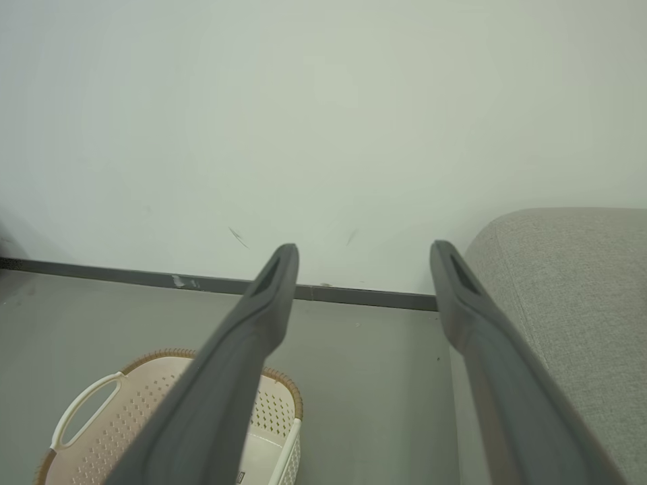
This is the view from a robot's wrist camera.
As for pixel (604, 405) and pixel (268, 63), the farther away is pixel (268, 63).
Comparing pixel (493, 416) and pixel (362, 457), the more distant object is pixel (362, 457).
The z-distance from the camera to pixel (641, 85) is 393 mm.
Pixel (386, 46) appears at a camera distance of 452 mm.
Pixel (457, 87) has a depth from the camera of 457 mm.
